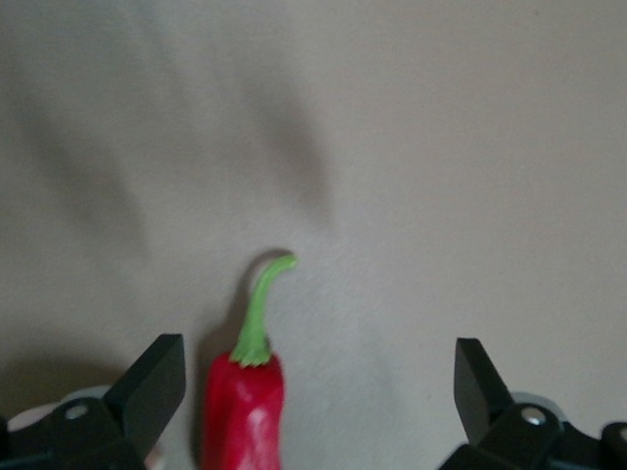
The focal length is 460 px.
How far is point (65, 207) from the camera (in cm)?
19.0
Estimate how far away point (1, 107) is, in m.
0.177
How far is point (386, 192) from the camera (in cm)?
23.3
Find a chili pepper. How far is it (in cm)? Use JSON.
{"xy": [242, 413], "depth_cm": 19.3}
